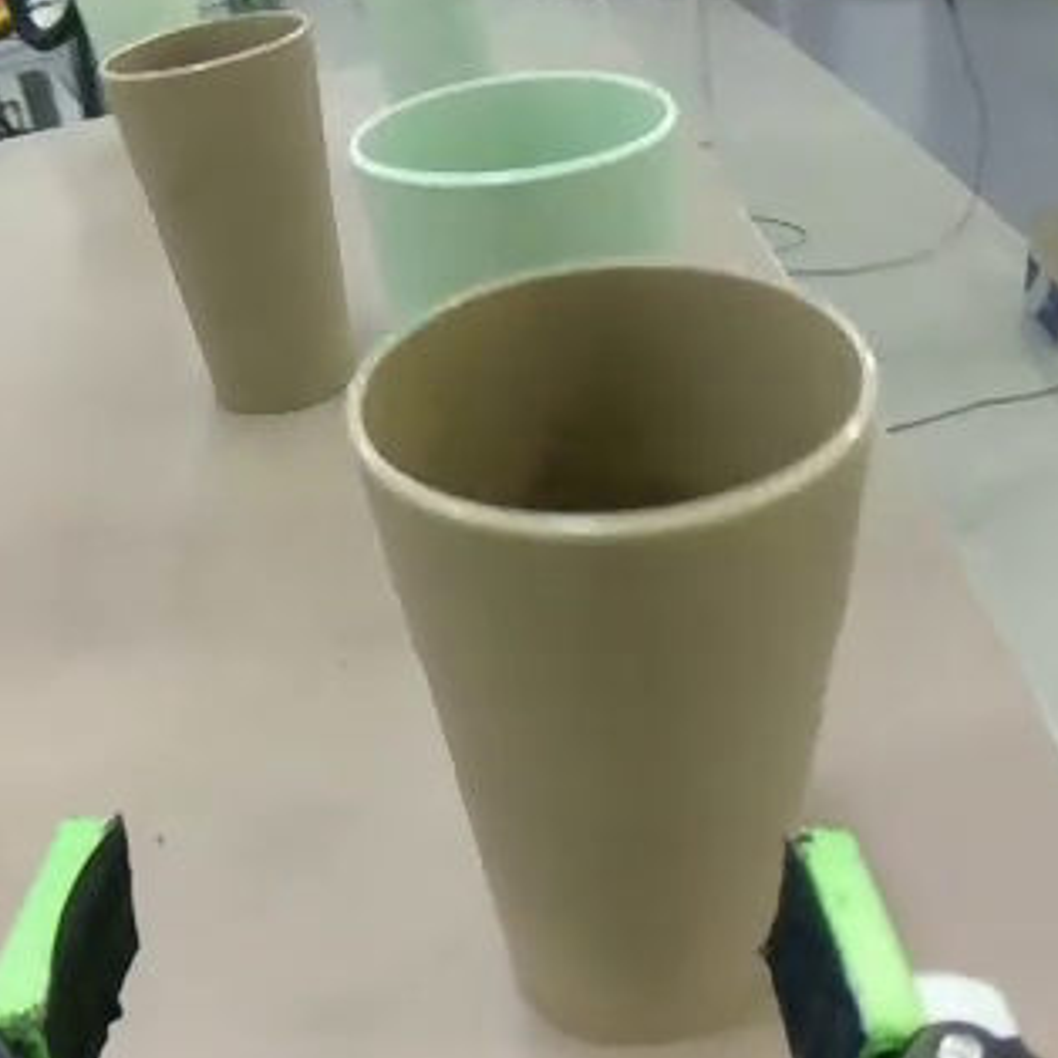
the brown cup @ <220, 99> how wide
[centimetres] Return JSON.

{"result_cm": 7.2}

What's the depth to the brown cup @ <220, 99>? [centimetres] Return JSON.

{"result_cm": 43.5}

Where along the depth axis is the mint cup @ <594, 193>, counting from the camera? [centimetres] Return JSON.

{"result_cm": 27.6}

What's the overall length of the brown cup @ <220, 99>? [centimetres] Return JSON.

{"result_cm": 17.4}

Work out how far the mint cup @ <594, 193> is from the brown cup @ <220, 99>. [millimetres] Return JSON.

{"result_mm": 207}

